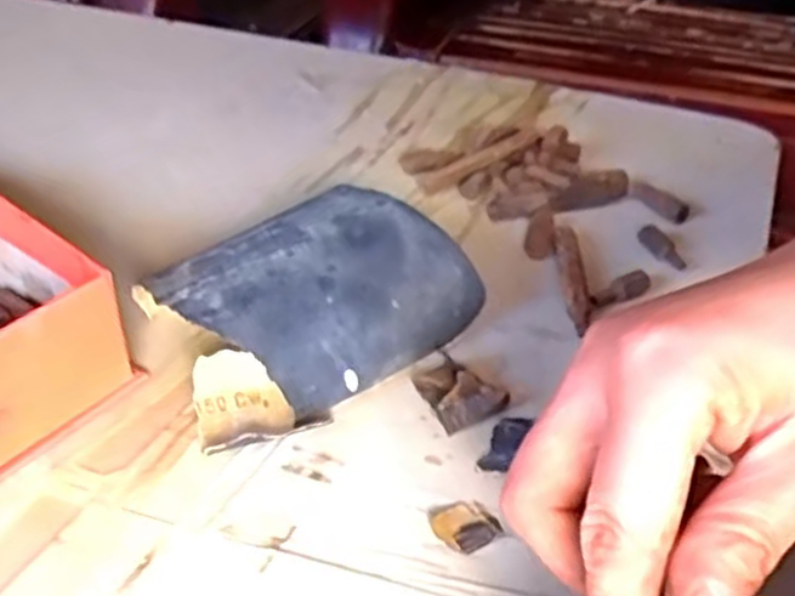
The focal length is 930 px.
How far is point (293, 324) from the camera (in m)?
0.357
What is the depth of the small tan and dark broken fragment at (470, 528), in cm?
31.2
